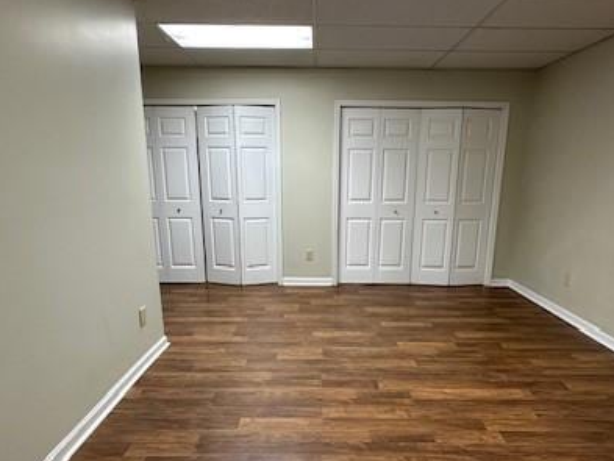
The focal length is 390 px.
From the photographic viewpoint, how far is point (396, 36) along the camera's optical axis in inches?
126

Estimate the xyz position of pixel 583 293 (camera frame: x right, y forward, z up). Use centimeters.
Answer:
(242, 327, -56)

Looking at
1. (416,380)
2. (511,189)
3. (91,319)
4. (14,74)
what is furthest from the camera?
(511,189)

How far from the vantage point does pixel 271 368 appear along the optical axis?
2632mm

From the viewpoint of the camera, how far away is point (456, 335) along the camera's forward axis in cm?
316

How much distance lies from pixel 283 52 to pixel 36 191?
2.70m

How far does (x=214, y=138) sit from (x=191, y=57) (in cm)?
83

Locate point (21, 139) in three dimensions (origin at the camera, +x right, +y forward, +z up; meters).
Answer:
(-1.11, 1.61, 0.34)

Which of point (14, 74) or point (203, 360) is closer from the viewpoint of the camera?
point (14, 74)

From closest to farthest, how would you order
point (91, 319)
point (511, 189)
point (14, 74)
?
point (14, 74) → point (91, 319) → point (511, 189)

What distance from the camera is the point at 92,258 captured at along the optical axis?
6.78 feet

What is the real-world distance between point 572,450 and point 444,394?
0.69 meters

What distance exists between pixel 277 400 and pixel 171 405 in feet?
2.02

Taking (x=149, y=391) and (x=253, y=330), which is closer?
(x=149, y=391)

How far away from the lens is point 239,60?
13.3 ft

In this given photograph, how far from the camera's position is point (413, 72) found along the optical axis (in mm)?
4287

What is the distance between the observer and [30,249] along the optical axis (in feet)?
5.34

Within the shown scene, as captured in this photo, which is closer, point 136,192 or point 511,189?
point 136,192

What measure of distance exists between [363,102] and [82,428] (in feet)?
12.5

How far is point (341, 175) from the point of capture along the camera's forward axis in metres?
4.50

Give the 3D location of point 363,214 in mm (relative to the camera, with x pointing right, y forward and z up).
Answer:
(666, 4554, 150)

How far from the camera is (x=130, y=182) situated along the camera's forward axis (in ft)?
8.24

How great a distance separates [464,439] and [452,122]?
3.44 meters
